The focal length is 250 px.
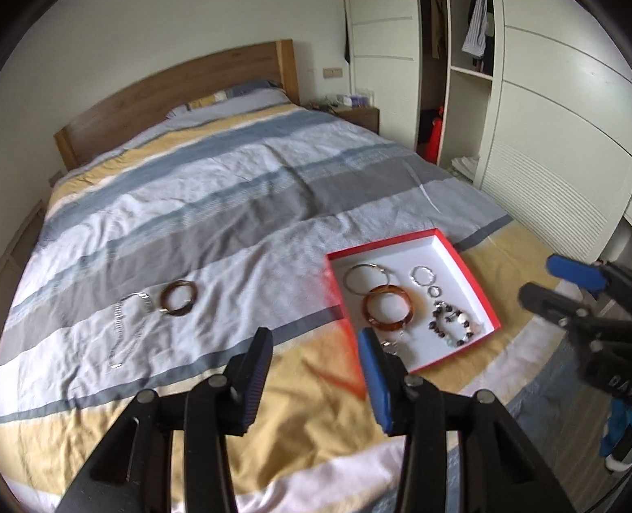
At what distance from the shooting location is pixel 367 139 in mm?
773

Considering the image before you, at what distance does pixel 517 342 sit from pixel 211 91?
6.326ft

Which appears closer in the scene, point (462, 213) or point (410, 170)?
point (462, 213)

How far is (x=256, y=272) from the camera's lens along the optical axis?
15.94 inches

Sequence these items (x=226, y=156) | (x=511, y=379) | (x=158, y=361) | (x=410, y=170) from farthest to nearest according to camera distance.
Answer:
(x=226, y=156) → (x=410, y=170) → (x=158, y=361) → (x=511, y=379)

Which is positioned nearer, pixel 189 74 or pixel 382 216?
pixel 382 216

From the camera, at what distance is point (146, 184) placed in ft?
2.494

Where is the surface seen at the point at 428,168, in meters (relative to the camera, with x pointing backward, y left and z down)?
(-0.605, -0.306, -0.244)

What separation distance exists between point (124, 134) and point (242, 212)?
5.041ft

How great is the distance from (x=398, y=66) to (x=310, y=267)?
1.567 metres

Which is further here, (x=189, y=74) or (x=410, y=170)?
(x=189, y=74)

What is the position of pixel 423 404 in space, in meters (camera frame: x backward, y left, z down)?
(-0.062, -0.034, 0.046)

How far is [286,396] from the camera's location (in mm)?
262

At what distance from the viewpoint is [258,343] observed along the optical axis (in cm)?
10.3

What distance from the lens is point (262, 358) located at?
9.6 centimetres

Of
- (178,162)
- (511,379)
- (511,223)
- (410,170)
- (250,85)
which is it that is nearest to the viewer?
(511,379)

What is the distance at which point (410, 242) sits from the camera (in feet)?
1.317

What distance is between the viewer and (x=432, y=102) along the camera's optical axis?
50.41 inches

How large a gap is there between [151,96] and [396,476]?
2.014 m

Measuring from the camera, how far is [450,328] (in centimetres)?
31.2

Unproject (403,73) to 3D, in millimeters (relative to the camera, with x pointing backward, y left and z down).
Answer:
(-1191, -550, -1163)

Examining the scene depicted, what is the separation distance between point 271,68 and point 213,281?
170.2 cm

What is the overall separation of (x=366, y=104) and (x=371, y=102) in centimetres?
5.0
